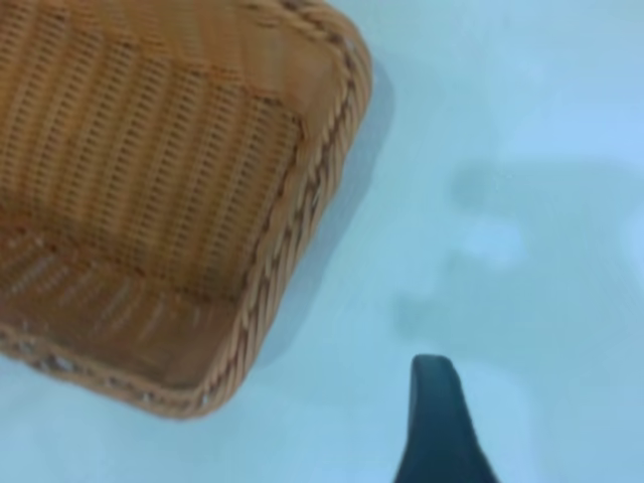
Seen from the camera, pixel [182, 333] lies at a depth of 33 cm.
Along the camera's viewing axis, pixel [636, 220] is 32 cm out.
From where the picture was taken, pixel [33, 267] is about 34 cm away.
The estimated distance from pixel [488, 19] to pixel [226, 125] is 15 cm.
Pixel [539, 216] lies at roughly 33 cm from the camera.
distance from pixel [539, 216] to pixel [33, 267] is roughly 28 cm
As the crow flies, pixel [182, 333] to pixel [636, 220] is 25 cm.
